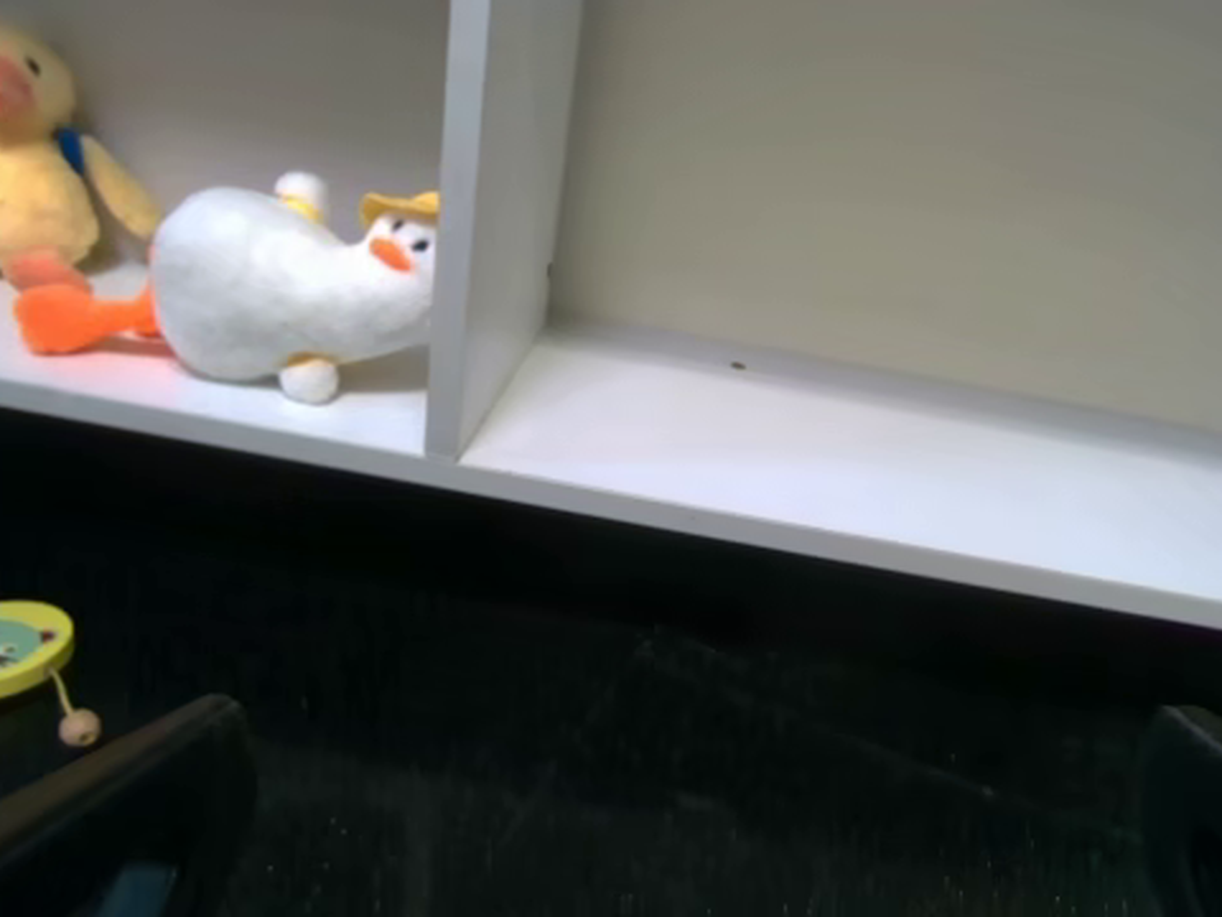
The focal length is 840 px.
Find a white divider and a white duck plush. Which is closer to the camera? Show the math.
White divider: pixel (510, 67), depth: about 28.5 cm
White duck plush: pixel (283, 304), depth: about 31.5 cm
Depths: 28.5 < 31.5
Answer: white divider
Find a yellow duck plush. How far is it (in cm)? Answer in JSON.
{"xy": [11, 161], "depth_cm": 37.8}
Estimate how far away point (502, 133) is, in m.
0.289
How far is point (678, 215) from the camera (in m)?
0.462
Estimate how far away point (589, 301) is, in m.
0.487
